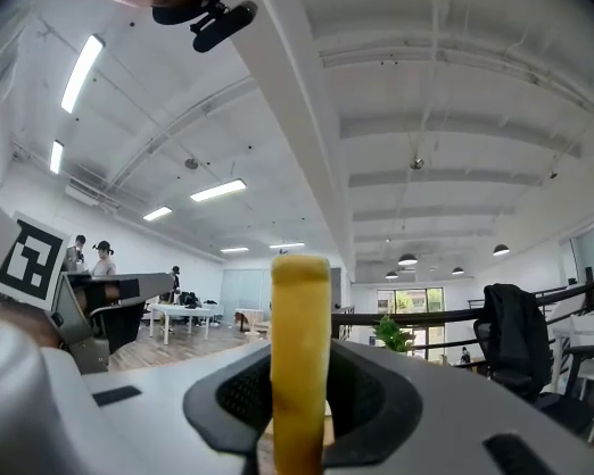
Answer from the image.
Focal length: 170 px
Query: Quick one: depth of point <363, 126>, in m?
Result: 2.392 m.
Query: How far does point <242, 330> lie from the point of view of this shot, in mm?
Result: 5253 mm.
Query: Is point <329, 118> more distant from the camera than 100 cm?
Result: Yes.
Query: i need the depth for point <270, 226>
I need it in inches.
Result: 238.2 in.
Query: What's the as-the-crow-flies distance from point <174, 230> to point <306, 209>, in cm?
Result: 454.0 cm.
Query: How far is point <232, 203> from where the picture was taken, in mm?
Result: 4739 mm.
